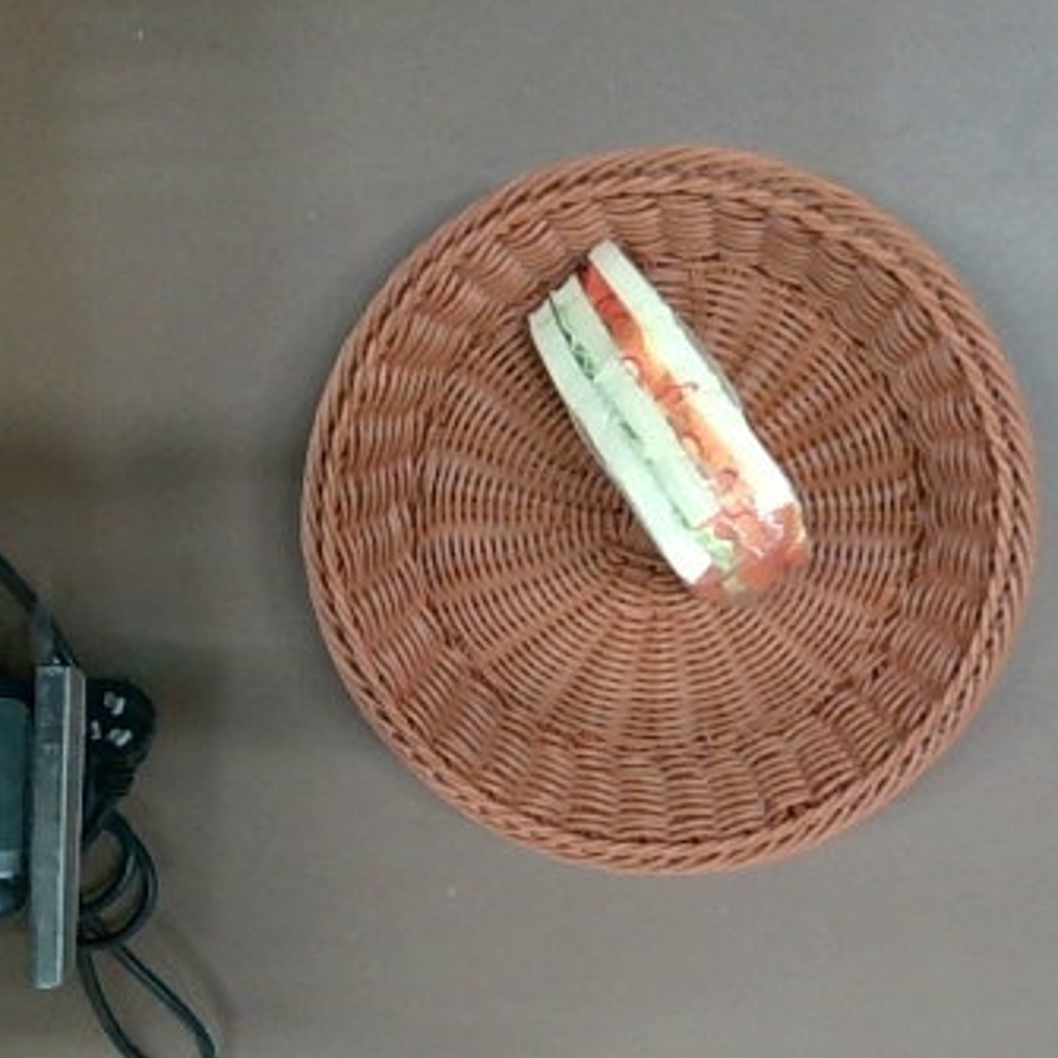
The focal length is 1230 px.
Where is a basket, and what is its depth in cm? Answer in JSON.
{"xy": [519, 645], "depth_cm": 55.2}
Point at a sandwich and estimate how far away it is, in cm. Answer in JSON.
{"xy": [667, 421], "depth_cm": 43.5}
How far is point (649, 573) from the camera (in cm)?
53.9
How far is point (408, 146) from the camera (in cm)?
50.3
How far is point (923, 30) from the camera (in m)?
0.478
